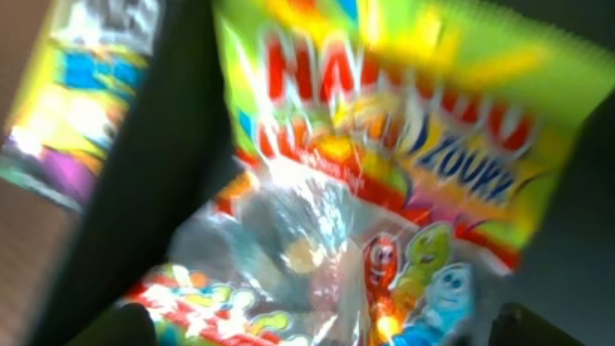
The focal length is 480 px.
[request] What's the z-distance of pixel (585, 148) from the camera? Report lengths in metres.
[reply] 0.181
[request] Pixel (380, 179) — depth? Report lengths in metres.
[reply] 0.159
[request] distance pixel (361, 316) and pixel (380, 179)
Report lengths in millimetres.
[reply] 47
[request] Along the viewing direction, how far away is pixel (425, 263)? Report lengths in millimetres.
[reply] 167
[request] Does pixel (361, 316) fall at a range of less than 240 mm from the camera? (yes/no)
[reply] yes
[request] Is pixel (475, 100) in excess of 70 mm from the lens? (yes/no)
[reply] yes
